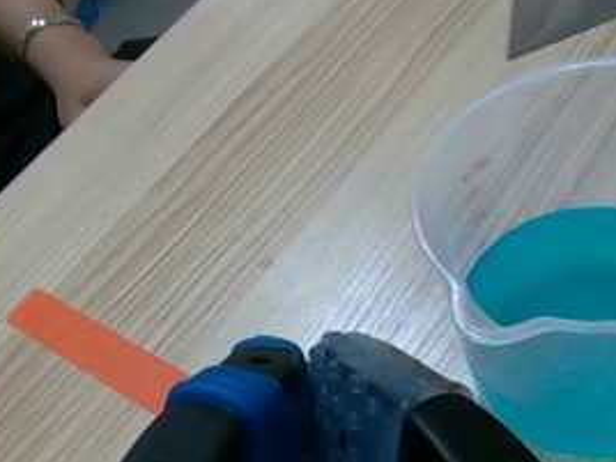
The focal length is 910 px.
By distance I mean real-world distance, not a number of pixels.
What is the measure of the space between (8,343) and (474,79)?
23.2cm

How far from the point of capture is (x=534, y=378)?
24.8cm

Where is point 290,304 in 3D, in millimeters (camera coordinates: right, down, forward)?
(-7, 29, 349)

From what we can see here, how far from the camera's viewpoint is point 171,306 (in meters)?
0.362

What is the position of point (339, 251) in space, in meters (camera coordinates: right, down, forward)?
(0.012, 0.009, 0.362)

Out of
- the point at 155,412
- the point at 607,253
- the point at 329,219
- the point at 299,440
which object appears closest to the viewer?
the point at 299,440

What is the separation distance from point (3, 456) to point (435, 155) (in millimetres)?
198

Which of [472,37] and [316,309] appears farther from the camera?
[472,37]

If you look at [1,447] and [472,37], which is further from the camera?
[472,37]

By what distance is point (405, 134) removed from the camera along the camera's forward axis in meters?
0.399

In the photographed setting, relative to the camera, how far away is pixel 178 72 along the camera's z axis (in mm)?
468

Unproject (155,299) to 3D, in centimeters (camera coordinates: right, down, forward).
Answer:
(-6.3, 2.8, 36.7)

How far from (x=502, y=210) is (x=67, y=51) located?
0.492 m

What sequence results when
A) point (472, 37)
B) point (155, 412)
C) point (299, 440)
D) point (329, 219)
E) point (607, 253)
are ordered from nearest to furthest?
point (299, 440)
point (607, 253)
point (155, 412)
point (329, 219)
point (472, 37)

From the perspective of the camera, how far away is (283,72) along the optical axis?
44.7 centimetres

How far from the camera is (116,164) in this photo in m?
0.432

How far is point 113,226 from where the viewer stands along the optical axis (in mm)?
402

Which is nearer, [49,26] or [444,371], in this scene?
[444,371]

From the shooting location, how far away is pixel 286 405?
0.112m

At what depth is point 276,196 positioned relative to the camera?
39.1cm

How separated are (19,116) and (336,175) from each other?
364 millimetres

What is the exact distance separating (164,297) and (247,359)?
0.257 meters

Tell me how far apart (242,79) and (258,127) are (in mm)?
39
